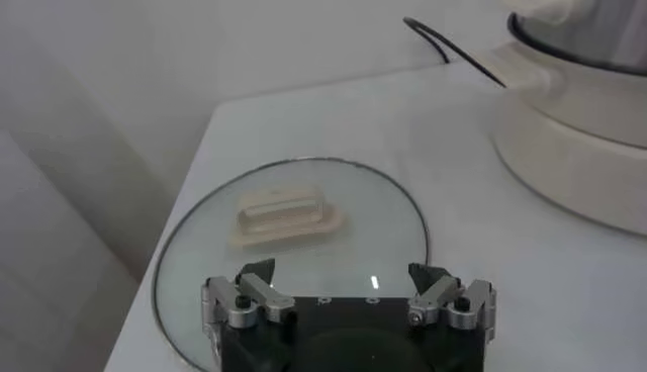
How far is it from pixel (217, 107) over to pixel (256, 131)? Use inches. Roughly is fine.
6in
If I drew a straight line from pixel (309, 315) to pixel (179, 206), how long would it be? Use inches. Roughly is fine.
12in
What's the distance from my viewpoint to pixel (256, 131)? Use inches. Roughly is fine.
21in
